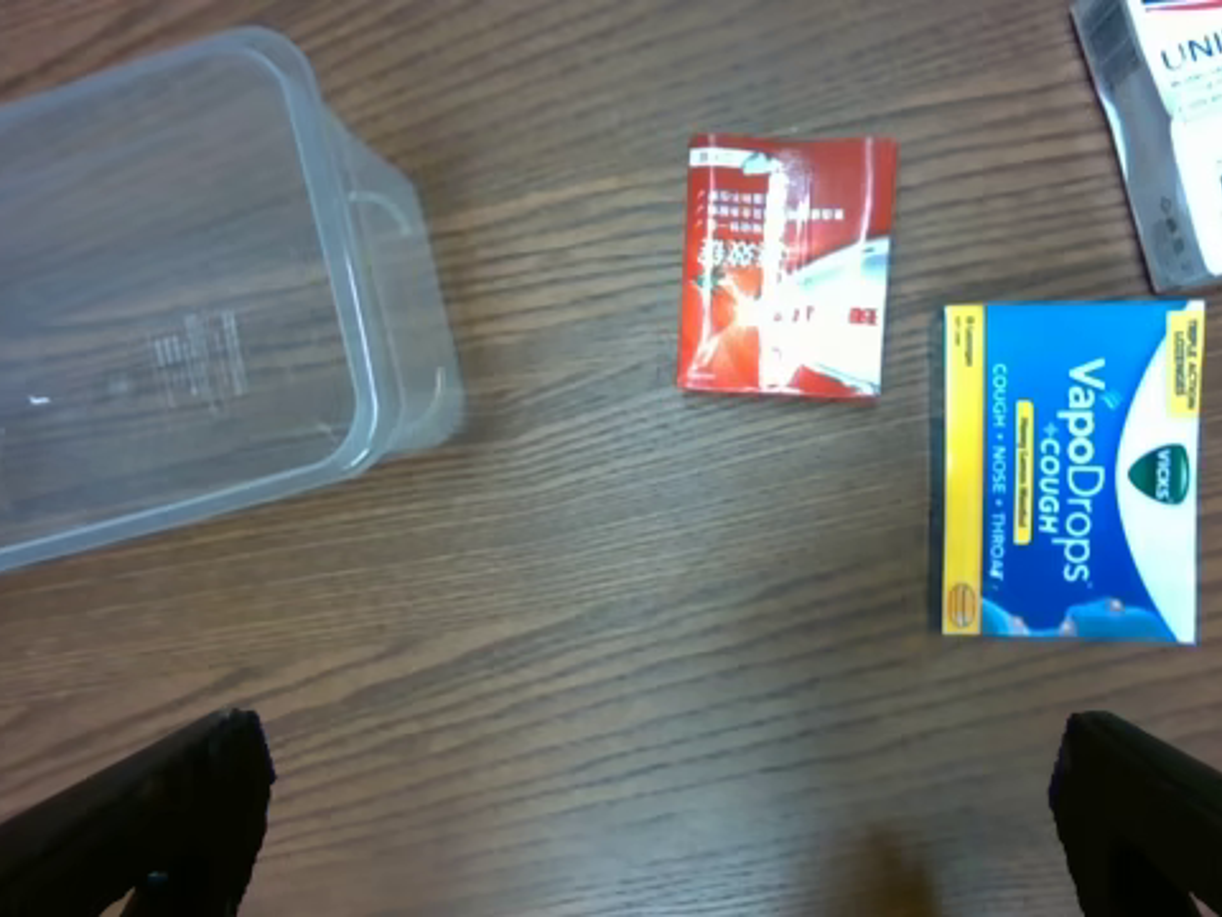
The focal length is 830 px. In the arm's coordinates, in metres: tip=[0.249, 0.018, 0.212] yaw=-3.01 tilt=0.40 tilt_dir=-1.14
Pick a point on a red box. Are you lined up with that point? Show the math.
Red box: at (790, 199)
Going straight down, the gripper lands at: (724, 520)
Error right in the picture ≈ 0.022 m
Error up in the picture ≈ 0.113 m
Picture right, in the arm's axes = (cos(yaw), sin(yaw)) = (cos(-3.01), sin(-3.01)) = (-0.991, -0.131)
Picture up, in the arm's axes = (-sin(yaw), cos(yaw)) = (0.131, -0.991)
Move = error right · picture right + error up · picture up = 0.022 · (-0.991, -0.131) + 0.113 · (0.131, -0.991) = (-0.007, -0.115) m
New position = tip + move = (0.249, 0.018) + (-0.007, -0.115) = (0.242, -0.097) m
Distance to move = √((-0.007)² + (-0.115)²) = 0.115 m
Lined up (within 0.02 m)? 0.115 ≥ 0.02, so no
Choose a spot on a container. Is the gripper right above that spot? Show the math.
Container: at (138, 271)
Going straight down, the gripper lands at: (724, 520)
Error right in the picture ≈ -0.252 m
Error up in the picture ≈ 0.101 m
Picture right, in the arm's axes = (cos(yaw), sin(yaw)) = (cos(-3.01), sin(-3.01)) = (-0.991, -0.131)
Picture up, in the arm's axes = (-sin(yaw), cos(yaw)) = (0.131, -0.991)
Move = error right · picture right + error up · picture up = -0.252 · (-0.991, -0.131) + 0.101 · (0.131, -0.991) = (0.263, -0.067) m
New position = tip + move = (0.249, 0.018) + (0.263, -0.067) = (0.512, -0.049) m
Distance to move = √(0.263² + (-0.067)²) = 0.271 m
Lined up (within 0.02 m)? 0.271 ≥ 0.02, so no
